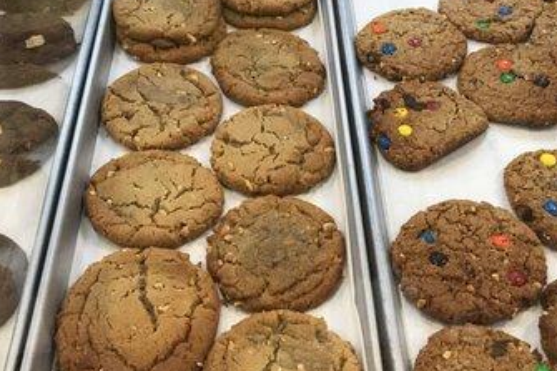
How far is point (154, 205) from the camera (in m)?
0.48
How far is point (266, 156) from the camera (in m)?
0.52
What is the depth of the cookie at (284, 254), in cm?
45.6
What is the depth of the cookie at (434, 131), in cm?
54.5
